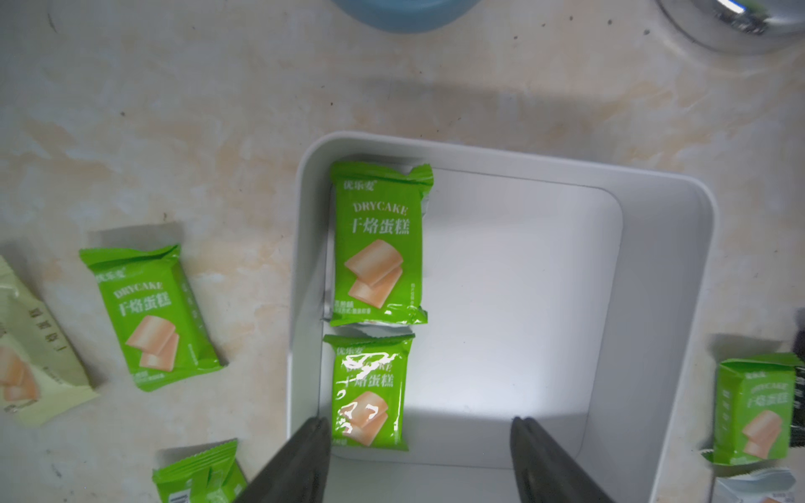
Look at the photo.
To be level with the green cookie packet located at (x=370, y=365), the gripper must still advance five centimetres.
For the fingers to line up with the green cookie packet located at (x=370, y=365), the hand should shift two centimetres to the left.
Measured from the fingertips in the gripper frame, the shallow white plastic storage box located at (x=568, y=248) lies ten centimetres to the right, two centimetres up and ten centimetres forward.
